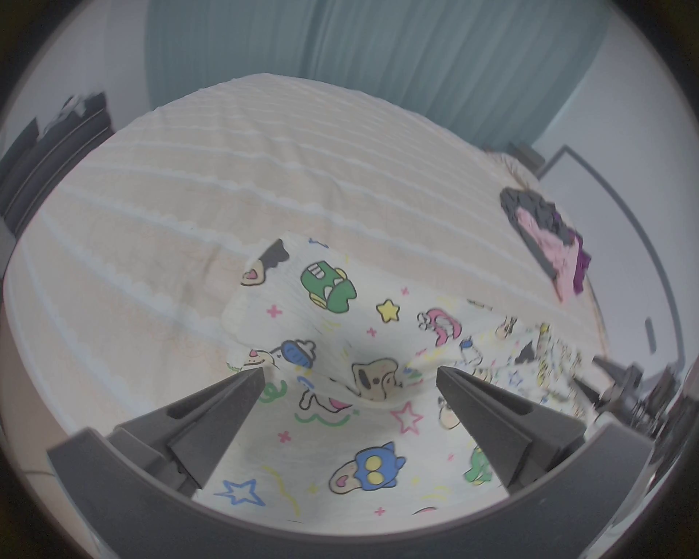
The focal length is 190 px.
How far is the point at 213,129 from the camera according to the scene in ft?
0.813

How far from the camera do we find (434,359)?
0.158 meters

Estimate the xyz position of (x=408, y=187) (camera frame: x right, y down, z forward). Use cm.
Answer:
(10.1, -15.8, 29.4)

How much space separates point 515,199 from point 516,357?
1.715ft

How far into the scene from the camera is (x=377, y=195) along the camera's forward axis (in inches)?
10.04

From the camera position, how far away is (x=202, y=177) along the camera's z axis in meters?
0.185

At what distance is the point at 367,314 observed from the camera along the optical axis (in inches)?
6.46

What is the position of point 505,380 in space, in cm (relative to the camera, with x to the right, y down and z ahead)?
(17.9, 11.4, 16.1)

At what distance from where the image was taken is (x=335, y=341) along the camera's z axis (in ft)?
0.468

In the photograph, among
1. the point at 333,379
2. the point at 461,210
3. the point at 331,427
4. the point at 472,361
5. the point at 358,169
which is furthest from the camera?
the point at 461,210

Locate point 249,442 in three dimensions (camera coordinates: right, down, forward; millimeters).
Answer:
(-64, 104, 89)

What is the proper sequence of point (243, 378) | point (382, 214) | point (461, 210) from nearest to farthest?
point (243, 378) → point (382, 214) → point (461, 210)

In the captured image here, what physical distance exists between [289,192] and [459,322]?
0.810 feet

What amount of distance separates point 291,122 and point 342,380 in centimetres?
46.2

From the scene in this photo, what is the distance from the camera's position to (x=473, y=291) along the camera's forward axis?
0.721 feet

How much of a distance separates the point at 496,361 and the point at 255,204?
1.088ft

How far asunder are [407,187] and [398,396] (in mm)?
305

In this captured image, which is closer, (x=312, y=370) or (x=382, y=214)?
(x=312, y=370)

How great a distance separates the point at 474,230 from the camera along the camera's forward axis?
29.7 centimetres

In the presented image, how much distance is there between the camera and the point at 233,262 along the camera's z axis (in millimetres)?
149

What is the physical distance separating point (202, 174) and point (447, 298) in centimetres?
34.0

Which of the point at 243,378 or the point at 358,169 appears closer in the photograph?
the point at 243,378

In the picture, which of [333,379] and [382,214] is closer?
[333,379]
